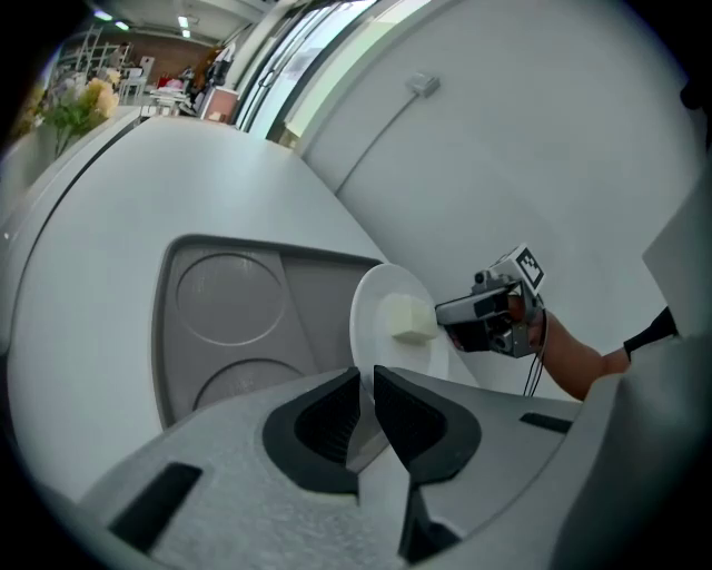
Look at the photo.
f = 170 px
Depth order question: does the surface at column 364, row 186 come after the surface at column 458, row 166 going away from the camera? (Y/N)
Y
How far apart are the surface at column 348, row 243 and the surface at column 497, row 317 in real space, point to point?
Around 0.298 m.
For this image, determine the depth of the surface at column 336, row 133.
That's 0.542 m.
Is the separation between the surface at column 466, row 287 and the camera under 1 m? (Y/N)
Y
how much further back is the surface at column 293, row 223 compared to the surface at column 497, row 317
By about 0.063 m.
